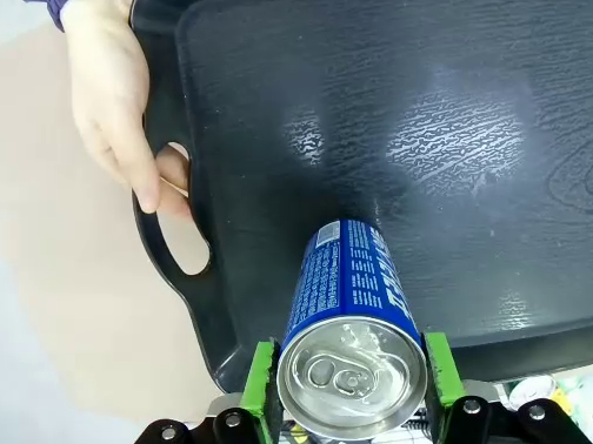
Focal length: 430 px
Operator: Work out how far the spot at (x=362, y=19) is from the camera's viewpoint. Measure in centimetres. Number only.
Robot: 23.1
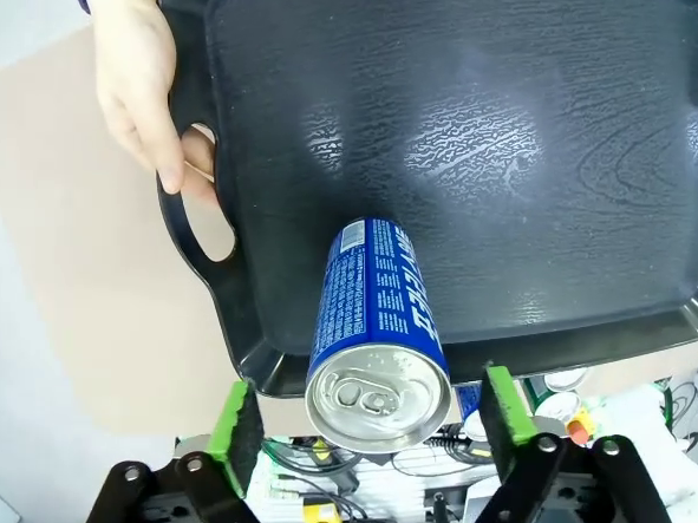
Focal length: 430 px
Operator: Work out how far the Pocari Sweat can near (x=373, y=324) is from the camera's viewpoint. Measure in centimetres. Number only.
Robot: 14.2
